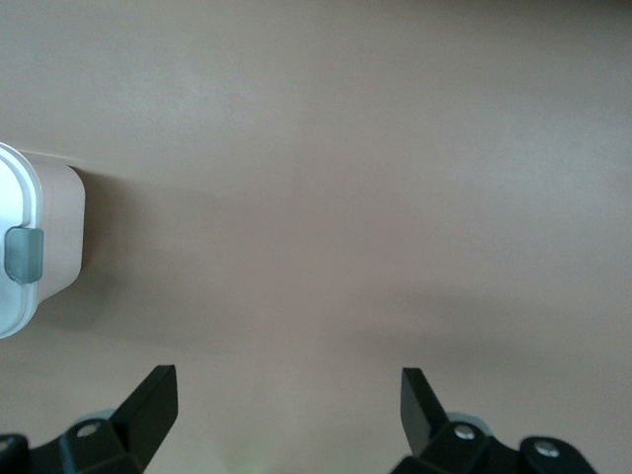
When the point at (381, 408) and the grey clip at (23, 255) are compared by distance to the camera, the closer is the grey clip at (23, 255).
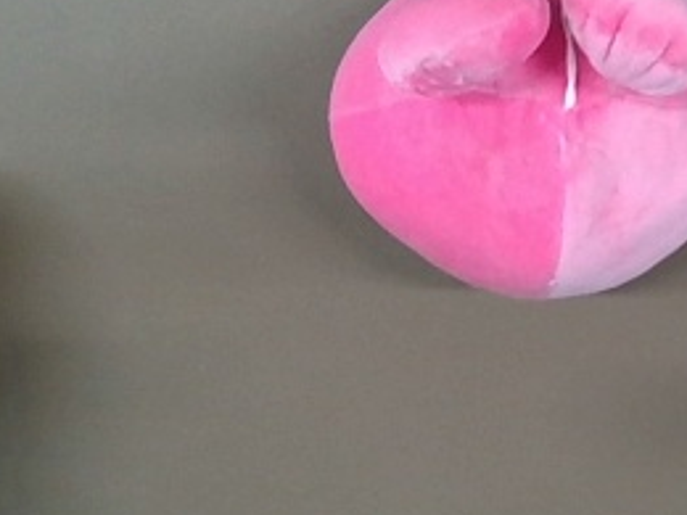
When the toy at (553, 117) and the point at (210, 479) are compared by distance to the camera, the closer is the toy at (553, 117).
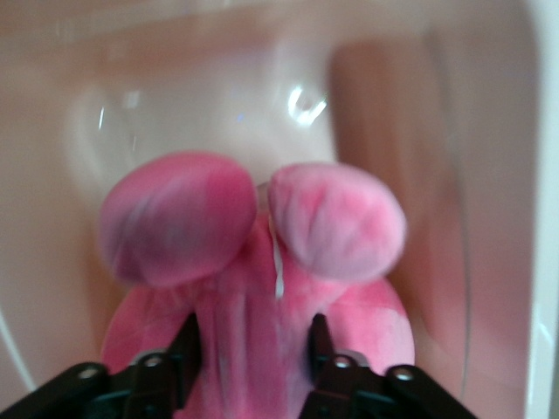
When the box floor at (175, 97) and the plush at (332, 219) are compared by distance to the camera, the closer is the plush.
